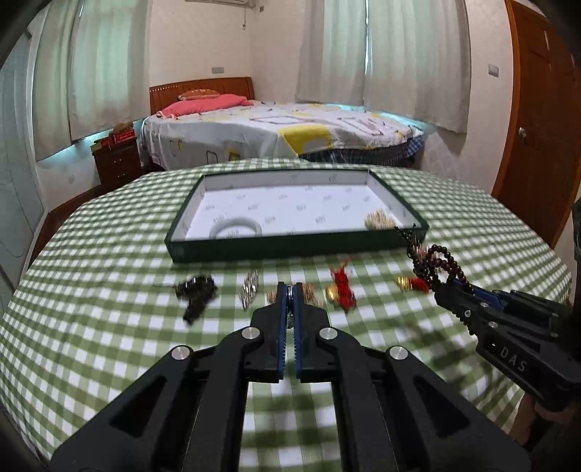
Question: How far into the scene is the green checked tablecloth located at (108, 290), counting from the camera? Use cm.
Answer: 19.7

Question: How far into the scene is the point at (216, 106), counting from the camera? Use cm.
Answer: 181.7

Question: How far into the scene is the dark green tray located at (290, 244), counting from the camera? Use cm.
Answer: 24.5

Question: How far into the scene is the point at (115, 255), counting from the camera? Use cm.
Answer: 24.9

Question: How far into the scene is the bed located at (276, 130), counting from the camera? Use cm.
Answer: 60.1

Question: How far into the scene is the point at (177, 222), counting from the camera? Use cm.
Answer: 26.4

